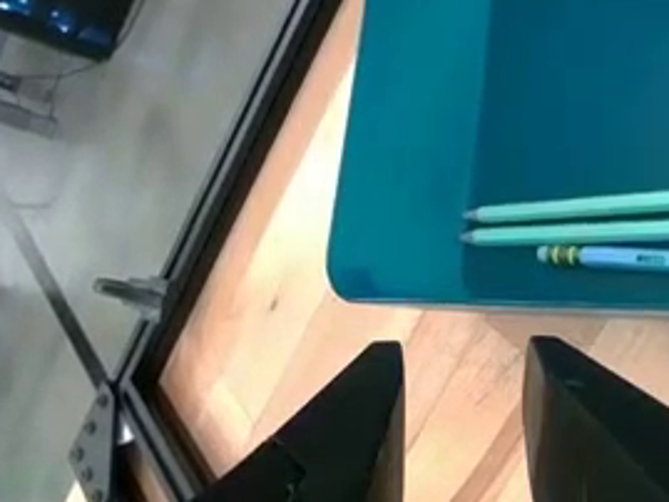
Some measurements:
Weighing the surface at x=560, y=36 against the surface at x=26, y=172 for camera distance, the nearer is the surface at x=560, y=36.
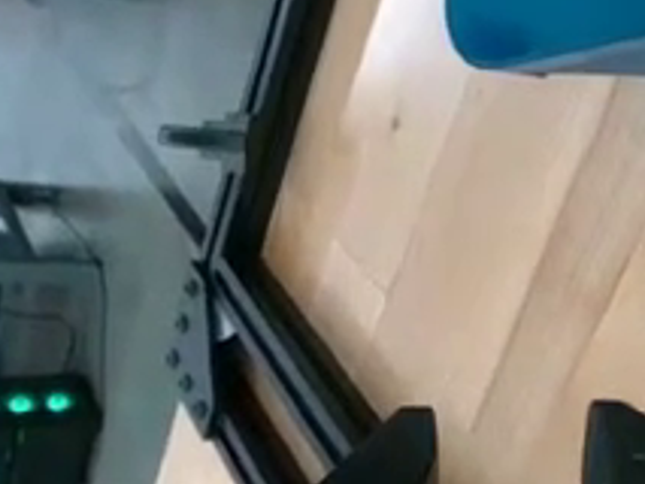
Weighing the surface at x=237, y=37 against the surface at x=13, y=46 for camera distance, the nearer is the surface at x=237, y=37.
